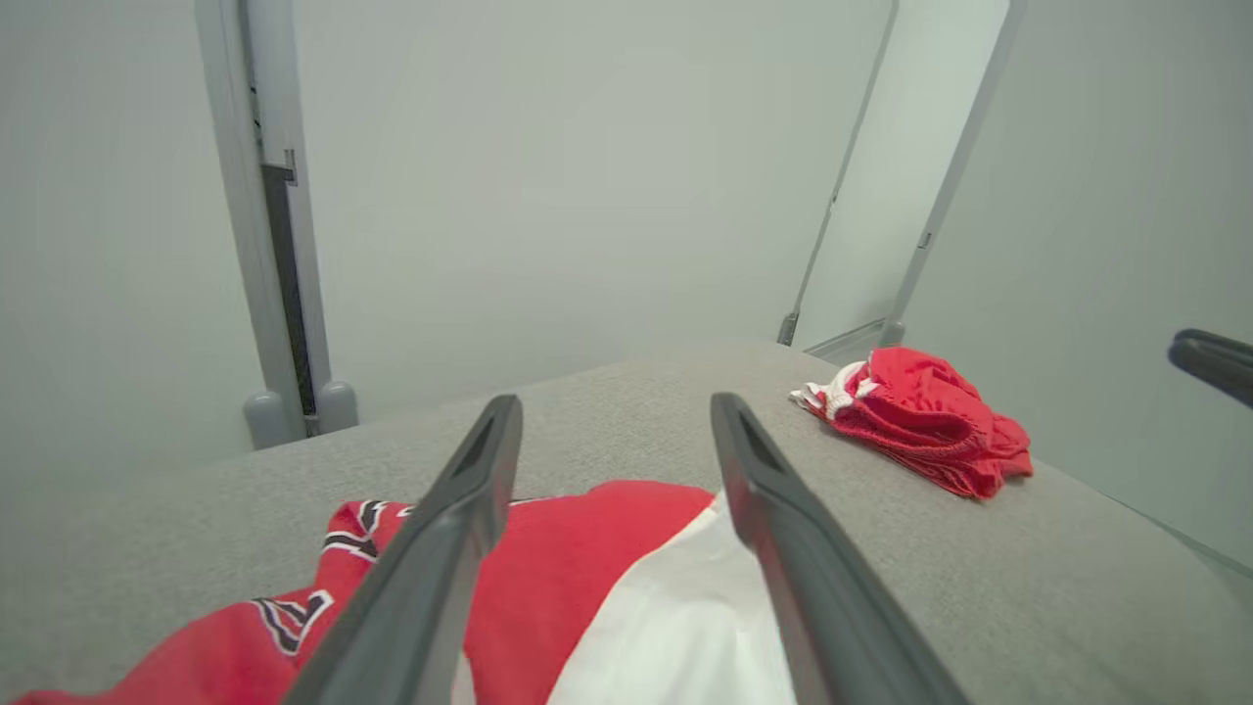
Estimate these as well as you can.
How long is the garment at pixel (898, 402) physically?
I'd guess 0.170 meters.

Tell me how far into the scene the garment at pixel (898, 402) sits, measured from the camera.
About 0.362 meters.

